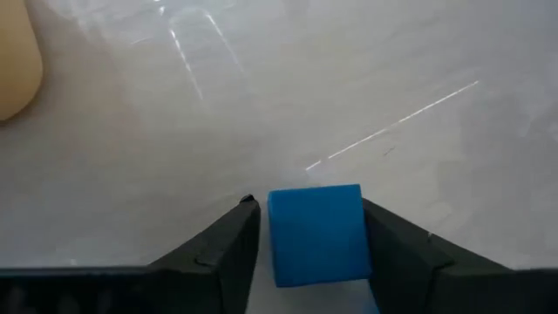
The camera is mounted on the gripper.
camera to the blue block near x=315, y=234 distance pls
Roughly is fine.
Approx. 4 in.
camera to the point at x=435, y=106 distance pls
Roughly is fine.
Approx. 6 in.
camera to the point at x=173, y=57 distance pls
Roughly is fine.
Approx. 6 in.
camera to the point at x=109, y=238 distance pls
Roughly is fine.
Approx. 5 in.
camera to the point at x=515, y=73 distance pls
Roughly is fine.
Approx. 6 in.
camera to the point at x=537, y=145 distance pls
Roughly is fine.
Approx. 5 in.
